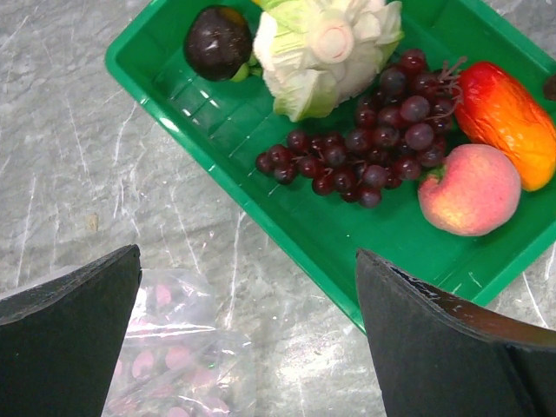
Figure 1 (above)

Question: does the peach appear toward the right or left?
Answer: right

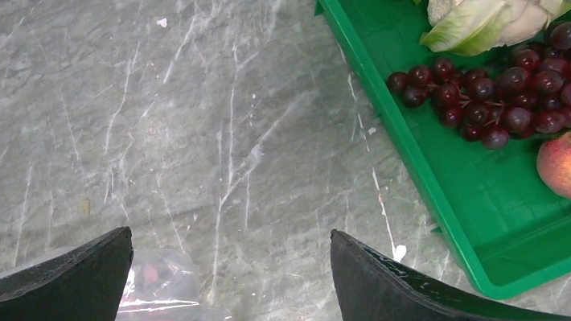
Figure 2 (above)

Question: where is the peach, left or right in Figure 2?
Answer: right

